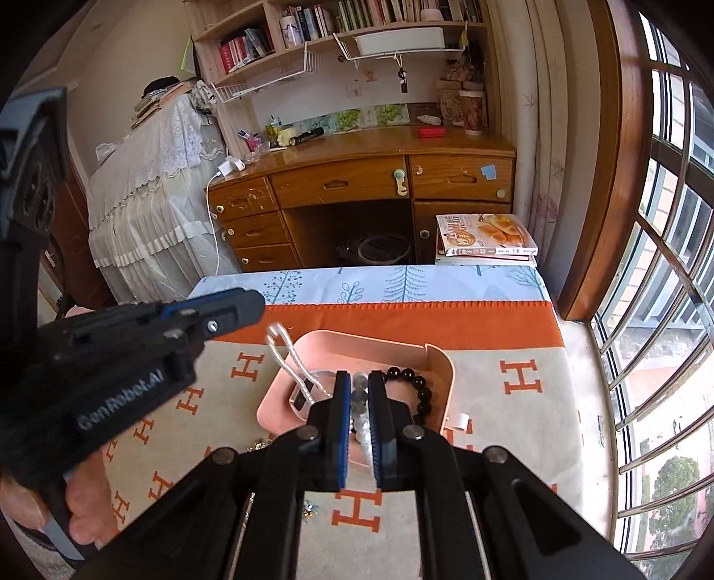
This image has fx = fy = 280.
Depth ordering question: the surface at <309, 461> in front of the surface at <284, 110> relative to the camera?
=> yes
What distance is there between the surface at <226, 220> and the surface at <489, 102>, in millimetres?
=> 1190
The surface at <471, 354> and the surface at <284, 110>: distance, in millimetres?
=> 1421
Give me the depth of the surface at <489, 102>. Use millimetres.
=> 740
